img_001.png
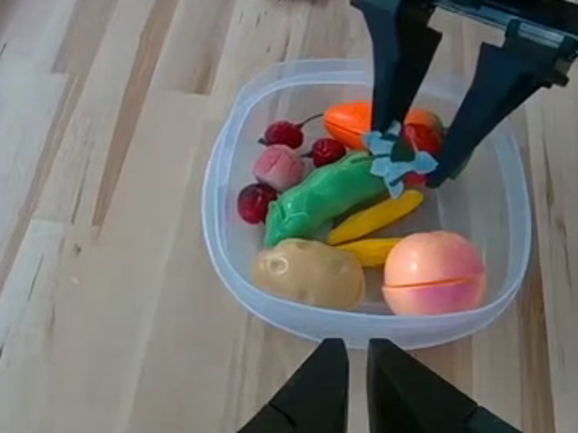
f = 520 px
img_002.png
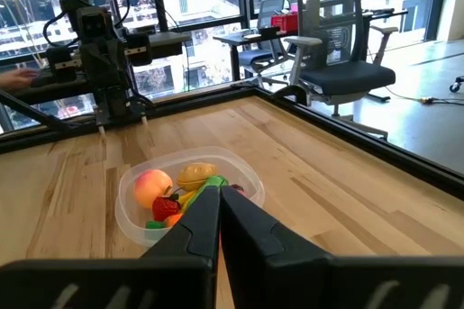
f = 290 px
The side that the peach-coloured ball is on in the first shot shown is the right.
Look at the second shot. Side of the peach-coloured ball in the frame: left.
